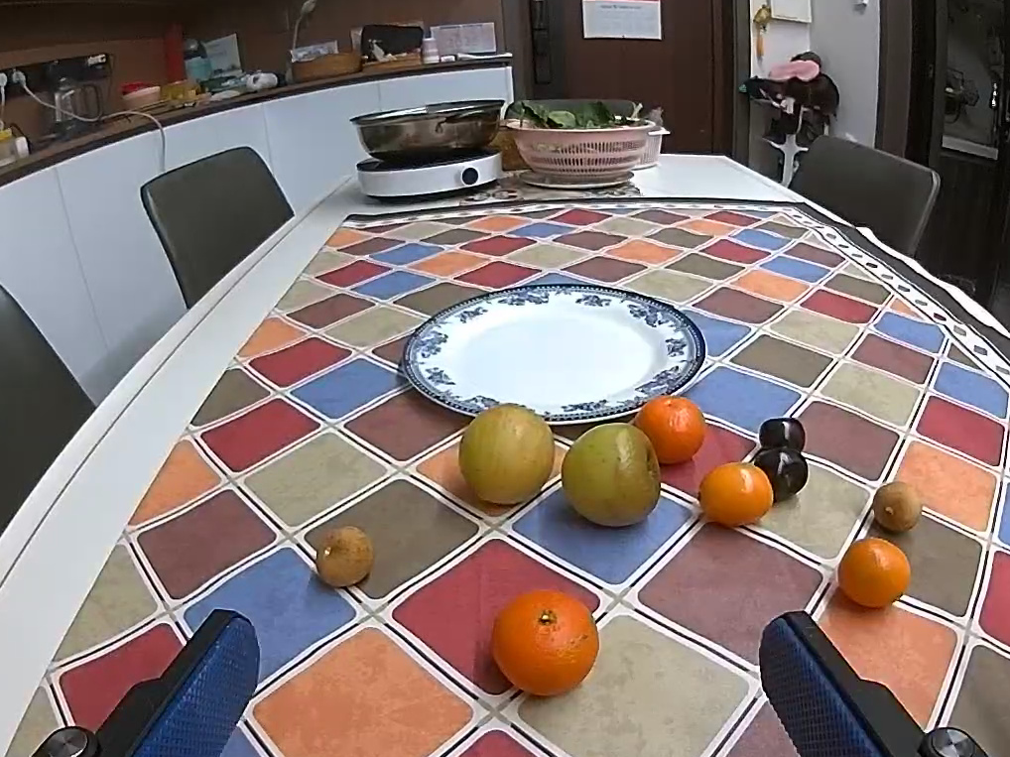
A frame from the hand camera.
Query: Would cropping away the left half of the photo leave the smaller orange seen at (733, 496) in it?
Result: yes
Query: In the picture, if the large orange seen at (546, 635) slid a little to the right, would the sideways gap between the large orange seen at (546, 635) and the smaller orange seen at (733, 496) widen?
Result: no
